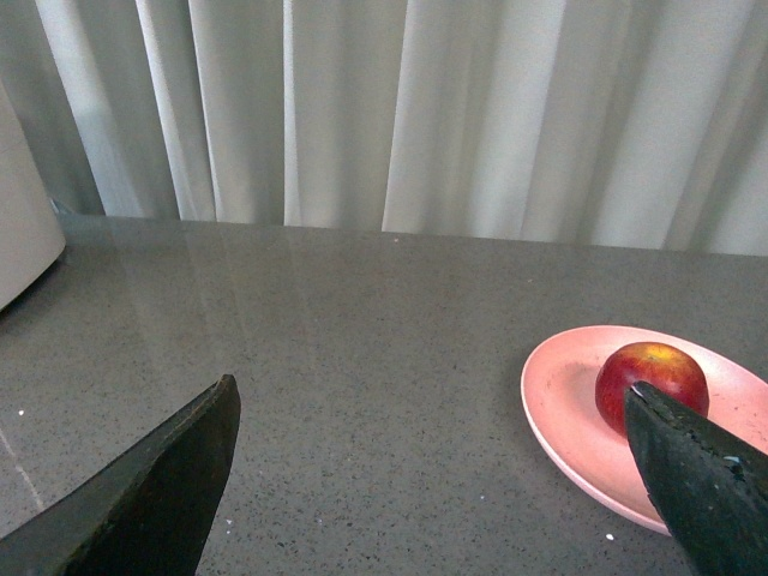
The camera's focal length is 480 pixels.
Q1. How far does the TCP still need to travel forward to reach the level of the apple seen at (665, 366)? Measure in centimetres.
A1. I'd say 20.9 cm.

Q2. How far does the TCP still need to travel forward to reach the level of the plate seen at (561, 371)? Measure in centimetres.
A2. I'd say 28.2 cm.

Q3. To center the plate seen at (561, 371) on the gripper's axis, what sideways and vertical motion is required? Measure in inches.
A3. Shift 6.4 in right and 8.8 in down.

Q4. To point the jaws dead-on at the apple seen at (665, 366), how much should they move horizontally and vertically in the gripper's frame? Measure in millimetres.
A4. Move 206 mm right and 159 mm down.

